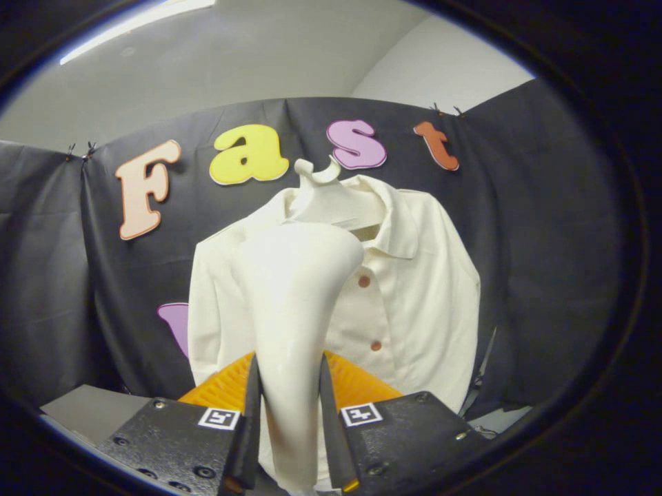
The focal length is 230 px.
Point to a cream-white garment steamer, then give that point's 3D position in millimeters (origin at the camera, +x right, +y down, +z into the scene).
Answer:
(294,310), at (-20, 40, 122)

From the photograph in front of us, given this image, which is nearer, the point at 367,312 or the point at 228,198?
the point at 367,312

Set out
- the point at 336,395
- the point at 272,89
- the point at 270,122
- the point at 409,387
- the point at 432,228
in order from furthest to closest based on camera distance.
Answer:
the point at 272,89
the point at 270,122
the point at 432,228
the point at 409,387
the point at 336,395

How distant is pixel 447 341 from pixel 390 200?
10.06 inches

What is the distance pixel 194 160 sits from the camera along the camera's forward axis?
1.792 ft

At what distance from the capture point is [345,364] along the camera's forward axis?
0.113 metres

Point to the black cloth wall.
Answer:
(25, 262)

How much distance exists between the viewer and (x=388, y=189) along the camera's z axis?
0.306 m

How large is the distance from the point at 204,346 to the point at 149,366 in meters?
0.537

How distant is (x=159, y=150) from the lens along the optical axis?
19.93 inches

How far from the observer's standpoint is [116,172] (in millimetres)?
453

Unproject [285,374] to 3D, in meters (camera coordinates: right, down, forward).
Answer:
(-0.021, 0.076, 0.100)

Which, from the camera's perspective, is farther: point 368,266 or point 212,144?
point 212,144

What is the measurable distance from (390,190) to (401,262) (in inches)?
4.63

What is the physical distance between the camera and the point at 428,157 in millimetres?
767

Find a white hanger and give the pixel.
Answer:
(321, 186)

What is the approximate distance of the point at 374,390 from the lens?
83 millimetres

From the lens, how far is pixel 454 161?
0.799 metres

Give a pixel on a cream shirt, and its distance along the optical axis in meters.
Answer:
[417,288], 0.291 meters

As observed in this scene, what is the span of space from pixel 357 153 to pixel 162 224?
0.656m

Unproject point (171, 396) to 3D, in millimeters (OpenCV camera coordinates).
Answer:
(-481, 552, 426)
